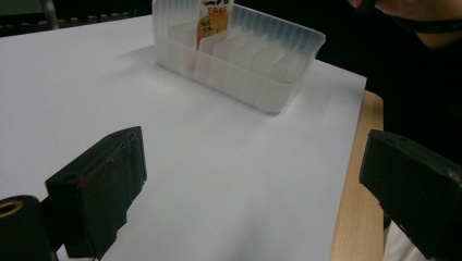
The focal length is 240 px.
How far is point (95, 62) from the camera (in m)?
0.343
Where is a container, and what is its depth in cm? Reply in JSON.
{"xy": [251, 61], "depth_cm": 29.8}
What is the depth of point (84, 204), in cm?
6.0
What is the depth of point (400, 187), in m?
0.065
